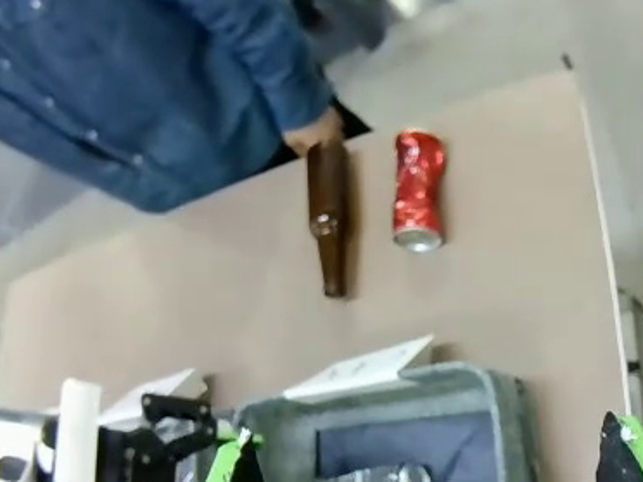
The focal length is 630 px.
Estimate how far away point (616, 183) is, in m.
1.520
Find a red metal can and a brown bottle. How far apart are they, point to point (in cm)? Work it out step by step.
Red metal can: at (422, 154), depth ≈ 68.0 cm
Brown bottle: at (329, 190), depth ≈ 71.8 cm
Offset in the image plane ≈ 11.2 cm
Depth offset = 71.8 - 68.0 = 3.8 cm
Straight-line distance = √(offset in the image plane² + depth offset²) = √(11.2² + 3.8²) = 11.8 cm
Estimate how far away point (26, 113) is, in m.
0.717
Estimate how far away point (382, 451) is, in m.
0.633
